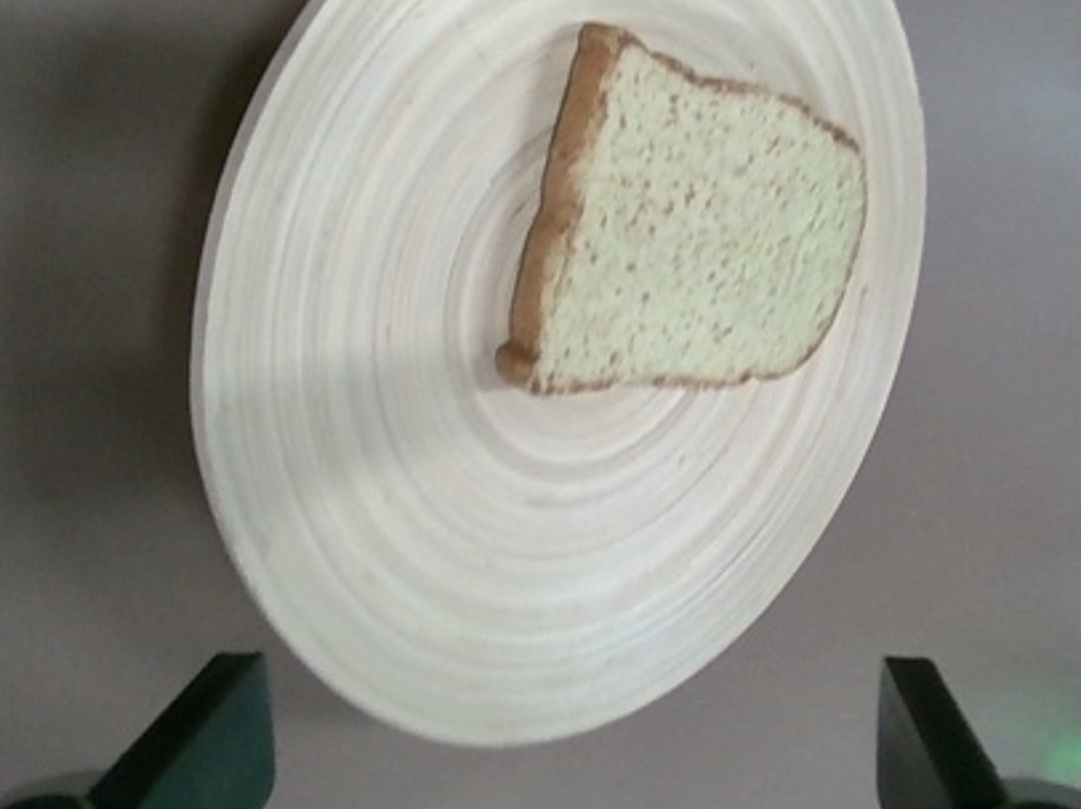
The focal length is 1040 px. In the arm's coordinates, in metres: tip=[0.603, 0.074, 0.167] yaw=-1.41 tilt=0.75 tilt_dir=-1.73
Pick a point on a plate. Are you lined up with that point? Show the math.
Plate: at (445, 557)
Spot straight below the gripper: (249, 466)
Gap right in the image ≈ 0.064 m
Gap up in the image ≈ -0.061 m
Image right, in the arm's axes = (cos(yaw), sin(yaw)) = (cos(-1.41), sin(-1.41)) = (0.160, -0.987)
Image up, in the arm's axes = (-sin(yaw), cos(yaw)) = (0.987, 0.160)
Move = gap right × image right + gap up × image up = 0.064 × (0.160, -0.987) + (-0.061) × (0.987, 0.160) = (-0.050, -0.073) m
Goal = tip + move = (0.603, 0.074) + (-0.050, -0.073) = (0.553, 0.001) m
Distance to move = √((-0.050)² + (-0.073)²) = 0.088 m
Lined up (within 0.02 m)? 0.088 ≥ 0.02, so no
